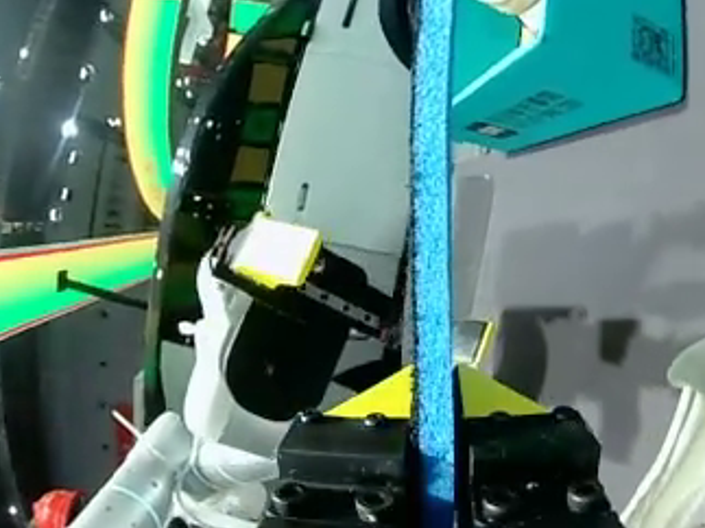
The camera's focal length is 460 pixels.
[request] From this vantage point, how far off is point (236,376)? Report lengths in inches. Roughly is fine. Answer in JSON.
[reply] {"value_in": 11}
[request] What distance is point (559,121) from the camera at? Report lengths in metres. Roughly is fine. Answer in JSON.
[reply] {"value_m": 0.42}
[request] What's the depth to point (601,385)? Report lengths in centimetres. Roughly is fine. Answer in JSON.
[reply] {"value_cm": 36}
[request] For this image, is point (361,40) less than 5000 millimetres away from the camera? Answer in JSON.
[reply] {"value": true}
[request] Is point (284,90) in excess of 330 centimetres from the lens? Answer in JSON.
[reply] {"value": false}
